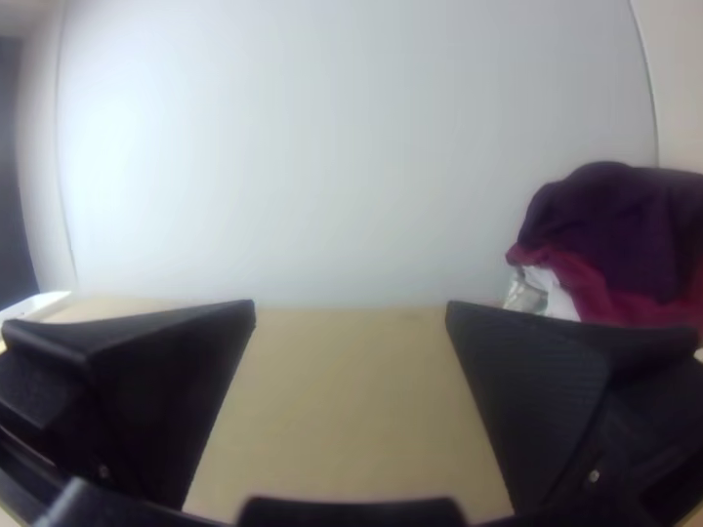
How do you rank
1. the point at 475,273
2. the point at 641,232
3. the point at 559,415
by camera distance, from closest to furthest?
the point at 559,415
the point at 641,232
the point at 475,273

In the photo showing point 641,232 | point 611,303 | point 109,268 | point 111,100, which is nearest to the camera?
point 641,232

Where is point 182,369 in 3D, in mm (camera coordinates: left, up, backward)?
(36, -24, -63)

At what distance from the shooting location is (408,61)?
56.3 centimetres

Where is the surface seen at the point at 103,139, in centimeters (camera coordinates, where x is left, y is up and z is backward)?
(80.4, 37.1, -80.3)

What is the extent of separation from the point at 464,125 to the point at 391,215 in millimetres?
231

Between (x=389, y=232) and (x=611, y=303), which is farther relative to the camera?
(x=389, y=232)

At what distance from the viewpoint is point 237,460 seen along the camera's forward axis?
277mm

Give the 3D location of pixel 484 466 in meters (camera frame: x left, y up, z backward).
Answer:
(-0.115, -0.183, -0.239)

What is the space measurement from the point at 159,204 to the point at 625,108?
1.17 meters

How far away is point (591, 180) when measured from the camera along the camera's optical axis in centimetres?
26.9

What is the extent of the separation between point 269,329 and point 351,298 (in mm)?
224

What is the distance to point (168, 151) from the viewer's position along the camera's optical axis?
74.8cm

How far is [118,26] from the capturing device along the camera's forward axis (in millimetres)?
683

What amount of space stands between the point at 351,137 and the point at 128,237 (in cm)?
74.6

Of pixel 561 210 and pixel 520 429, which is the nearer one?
pixel 520 429

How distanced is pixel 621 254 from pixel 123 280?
120.6 cm

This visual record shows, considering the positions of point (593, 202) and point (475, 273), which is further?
point (475, 273)

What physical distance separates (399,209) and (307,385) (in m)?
0.39

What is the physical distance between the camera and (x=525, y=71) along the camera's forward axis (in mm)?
514

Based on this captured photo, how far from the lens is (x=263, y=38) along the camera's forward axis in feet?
2.00

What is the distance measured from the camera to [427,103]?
22.88 inches

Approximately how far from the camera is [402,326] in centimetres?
52.6
